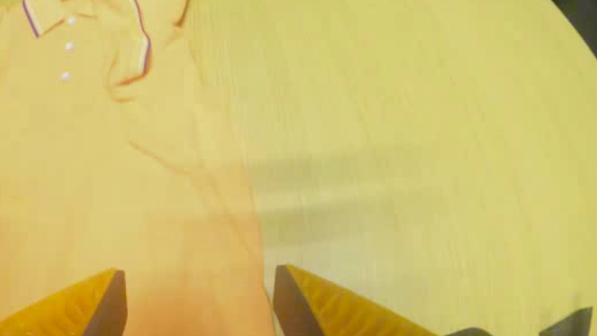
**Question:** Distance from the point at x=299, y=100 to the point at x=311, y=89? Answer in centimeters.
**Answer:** approx. 1.6 centimeters

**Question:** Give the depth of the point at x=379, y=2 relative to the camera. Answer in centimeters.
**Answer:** approx. 34.6 centimeters

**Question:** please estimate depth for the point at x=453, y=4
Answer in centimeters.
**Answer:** approx. 35.2 centimeters

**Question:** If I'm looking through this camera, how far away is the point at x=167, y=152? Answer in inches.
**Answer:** approx. 10.1 inches

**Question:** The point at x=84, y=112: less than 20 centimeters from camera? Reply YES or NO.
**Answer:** NO

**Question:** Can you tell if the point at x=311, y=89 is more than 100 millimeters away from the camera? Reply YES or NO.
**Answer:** YES

